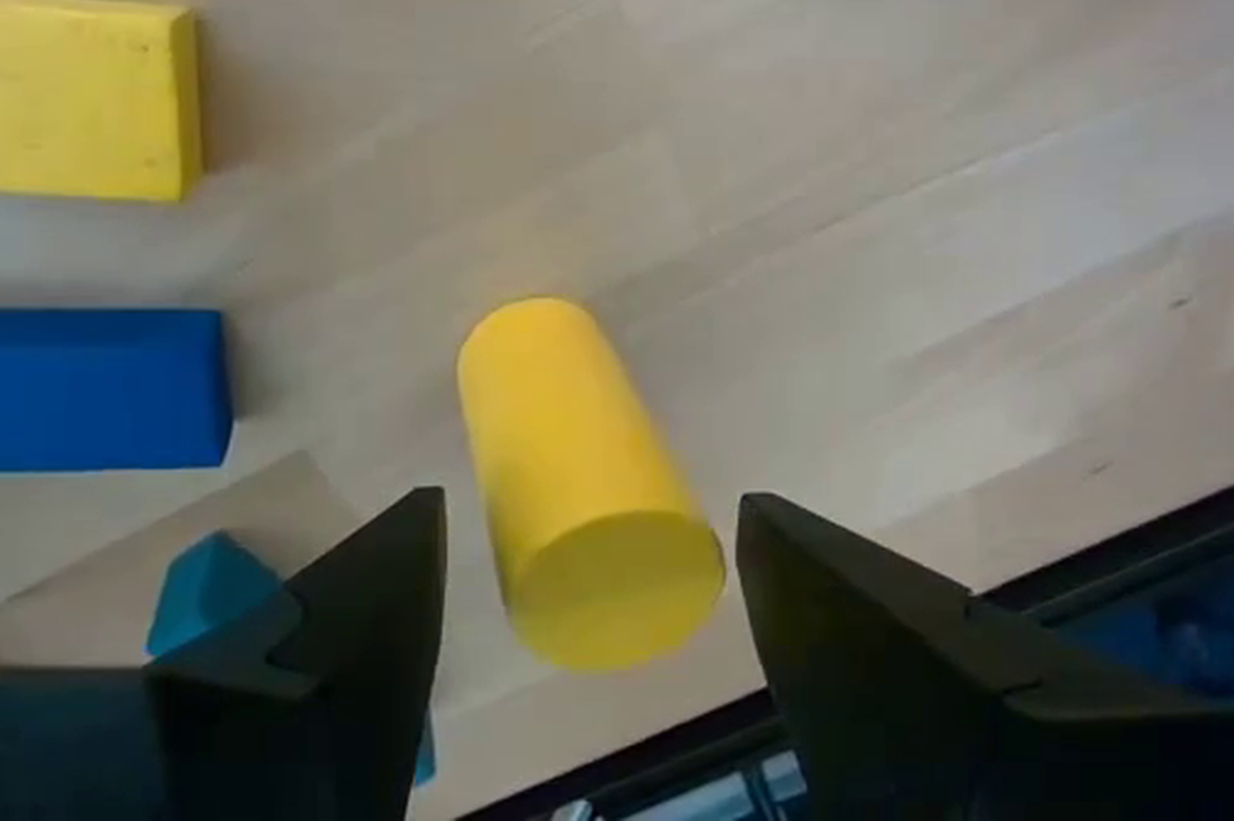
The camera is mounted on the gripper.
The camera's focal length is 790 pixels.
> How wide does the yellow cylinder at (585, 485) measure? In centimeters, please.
~2.6 cm
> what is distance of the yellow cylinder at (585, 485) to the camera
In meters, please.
~0.097 m
